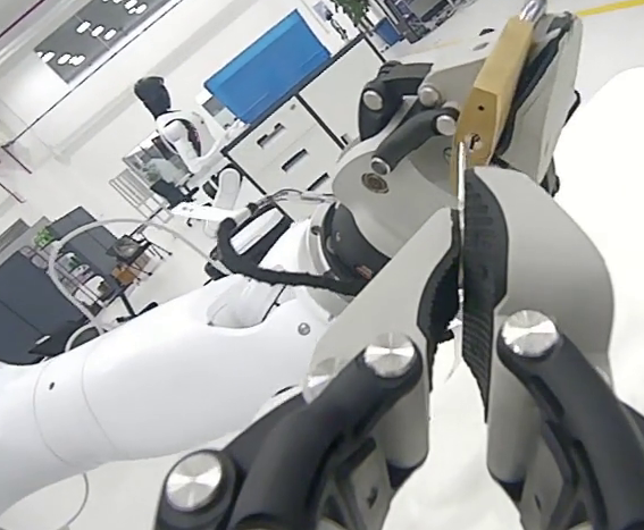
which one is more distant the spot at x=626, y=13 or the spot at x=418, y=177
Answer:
The spot at x=626, y=13
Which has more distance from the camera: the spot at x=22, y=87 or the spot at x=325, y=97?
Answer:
The spot at x=22, y=87
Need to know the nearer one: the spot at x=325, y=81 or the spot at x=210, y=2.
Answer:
The spot at x=325, y=81
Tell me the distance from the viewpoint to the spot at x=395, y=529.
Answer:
0.42 m
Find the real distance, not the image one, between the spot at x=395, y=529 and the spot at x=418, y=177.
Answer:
0.30 m
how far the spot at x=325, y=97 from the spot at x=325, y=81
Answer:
0.07 m
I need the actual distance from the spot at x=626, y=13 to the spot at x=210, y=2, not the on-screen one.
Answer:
5.46 m
